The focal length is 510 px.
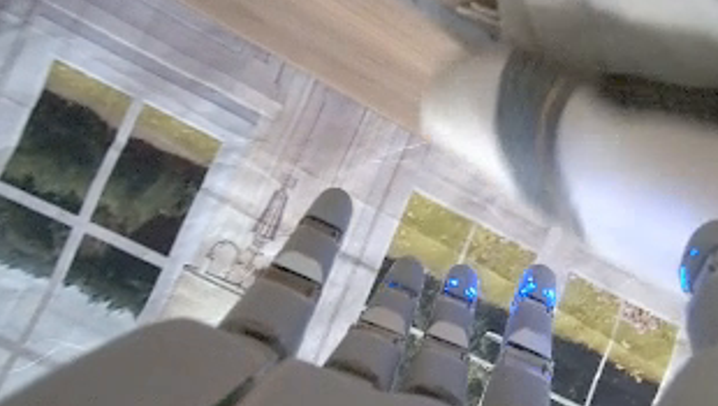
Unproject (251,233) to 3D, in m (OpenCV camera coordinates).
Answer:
(-0.103, 0.032, 0.566)

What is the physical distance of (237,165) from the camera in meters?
0.576

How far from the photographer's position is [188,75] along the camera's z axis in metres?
0.591

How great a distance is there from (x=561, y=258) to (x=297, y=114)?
12.41 inches

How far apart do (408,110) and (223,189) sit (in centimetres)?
20.8

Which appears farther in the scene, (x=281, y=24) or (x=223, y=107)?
(x=223, y=107)

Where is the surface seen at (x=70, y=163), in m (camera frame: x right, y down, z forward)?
(-0.270, -0.029, 0.590)

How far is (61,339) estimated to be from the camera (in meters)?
0.567

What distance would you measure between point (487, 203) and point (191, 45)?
0.334 metres

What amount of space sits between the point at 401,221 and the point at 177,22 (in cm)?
28.8

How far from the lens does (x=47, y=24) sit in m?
0.602

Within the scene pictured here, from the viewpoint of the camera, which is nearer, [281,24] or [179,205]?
[281,24]

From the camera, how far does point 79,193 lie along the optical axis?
0.586 metres

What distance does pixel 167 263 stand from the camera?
1.865 feet

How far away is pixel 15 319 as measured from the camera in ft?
1.887

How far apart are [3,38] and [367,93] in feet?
1.149

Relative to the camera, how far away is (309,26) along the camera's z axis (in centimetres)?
44.4

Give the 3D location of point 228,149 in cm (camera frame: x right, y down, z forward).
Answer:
(-12.5, -4.6, 57.9)

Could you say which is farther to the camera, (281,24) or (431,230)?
(431,230)

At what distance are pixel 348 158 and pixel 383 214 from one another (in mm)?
65

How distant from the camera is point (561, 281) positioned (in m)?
0.532
